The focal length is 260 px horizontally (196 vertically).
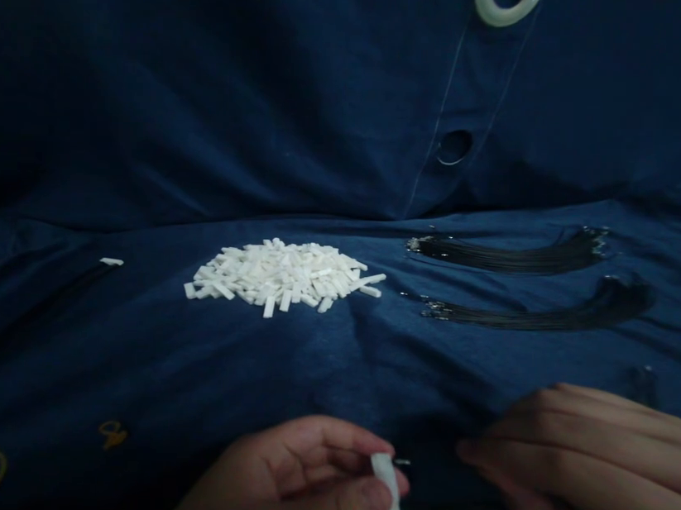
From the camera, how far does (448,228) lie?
0.435 meters

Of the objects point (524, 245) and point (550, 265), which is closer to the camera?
point (550, 265)

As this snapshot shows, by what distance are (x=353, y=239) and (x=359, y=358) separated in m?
0.240

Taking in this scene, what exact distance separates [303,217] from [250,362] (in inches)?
11.40

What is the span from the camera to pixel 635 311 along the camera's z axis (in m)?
0.294

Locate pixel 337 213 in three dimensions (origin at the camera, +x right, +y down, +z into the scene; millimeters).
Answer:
(-7, -85, 420)

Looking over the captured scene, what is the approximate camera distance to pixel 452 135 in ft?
1.195

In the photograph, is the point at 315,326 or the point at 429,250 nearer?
the point at 315,326

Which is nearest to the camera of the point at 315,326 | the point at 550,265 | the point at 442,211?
the point at 315,326

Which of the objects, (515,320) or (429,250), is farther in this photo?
(429,250)

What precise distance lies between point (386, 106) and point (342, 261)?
24.6cm

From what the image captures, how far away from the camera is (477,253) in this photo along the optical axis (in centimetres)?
39.1

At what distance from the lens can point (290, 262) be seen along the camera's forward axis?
316mm

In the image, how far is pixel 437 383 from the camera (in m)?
0.203

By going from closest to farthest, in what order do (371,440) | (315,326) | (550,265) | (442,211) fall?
(371,440), (315,326), (550,265), (442,211)

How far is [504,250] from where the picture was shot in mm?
404

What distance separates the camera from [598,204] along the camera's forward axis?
51.4 centimetres

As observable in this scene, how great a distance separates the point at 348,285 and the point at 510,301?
17.5 cm

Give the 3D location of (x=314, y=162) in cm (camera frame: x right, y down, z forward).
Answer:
(-3.6, -16.1, 35.6)

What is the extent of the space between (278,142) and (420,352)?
1.157ft

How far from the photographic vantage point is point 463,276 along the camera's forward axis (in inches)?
13.29

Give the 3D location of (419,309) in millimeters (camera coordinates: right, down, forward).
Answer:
(83, 77, 280)

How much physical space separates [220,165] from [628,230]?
61.7 centimetres
